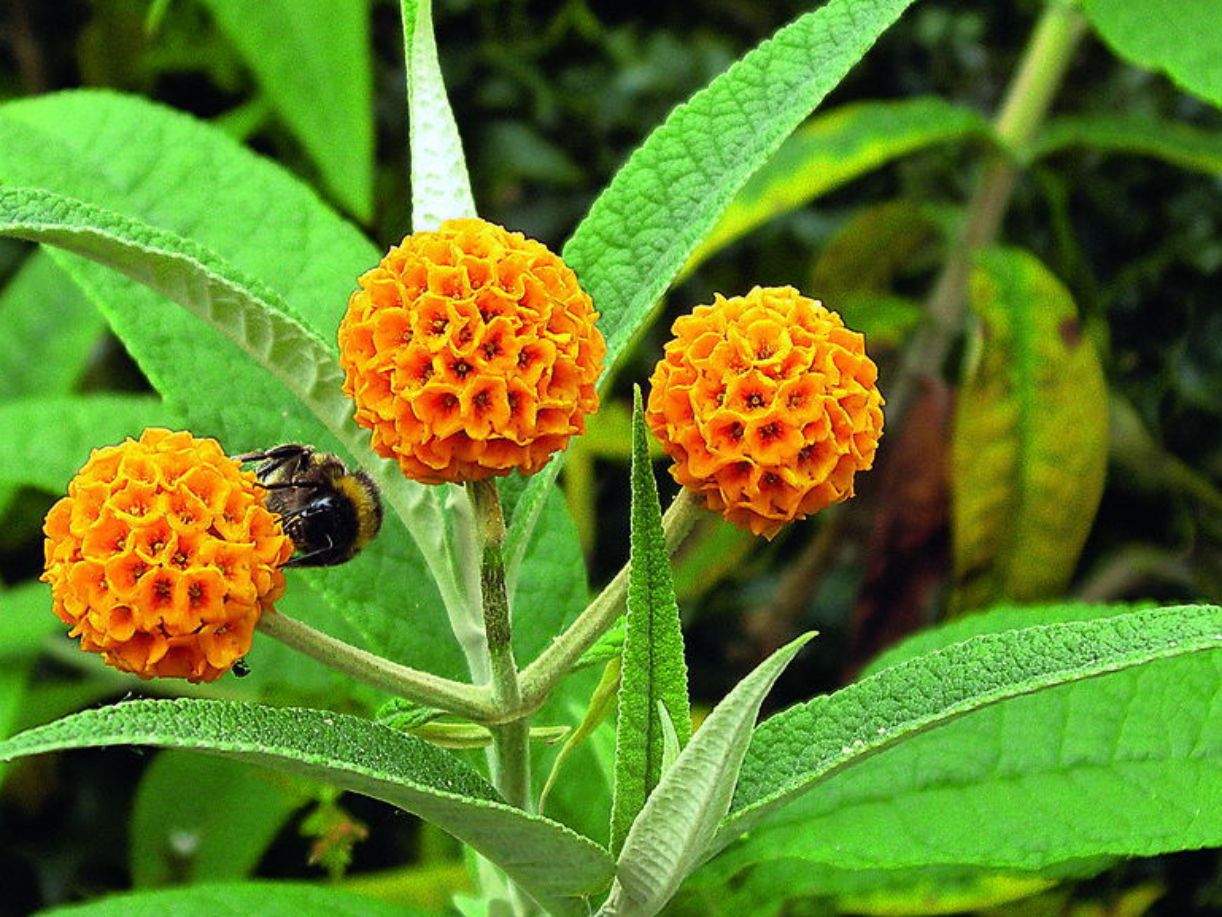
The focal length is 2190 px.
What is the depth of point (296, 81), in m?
0.27
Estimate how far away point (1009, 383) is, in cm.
24.9
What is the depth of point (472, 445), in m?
0.15
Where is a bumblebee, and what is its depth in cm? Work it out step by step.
Location: (317, 502)
Edges: (261, 452), (363, 547)
Apparent size = √((363 − 261)² + (547 − 452)²) = 139 px
Actual size ≈ 1.1 cm
Distance from the camera = focal length × actual size ÷ apparent size = 2190 × 1.1 ÷ 139 = 17.3 cm
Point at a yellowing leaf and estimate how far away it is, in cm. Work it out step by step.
Location: (1024, 436)
Edges: (1017, 599), (1032, 261)
Apparent size = √((1032 − 1017)² + (599 − 261)²) = 338 px
Actual size ≈ 3.9 cm
Distance from the camera = focal length × actual size ÷ apparent size = 2190 × 3.9 ÷ 338 = 25.3 cm
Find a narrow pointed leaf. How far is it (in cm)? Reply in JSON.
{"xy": [734, 145], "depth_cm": 17.0}
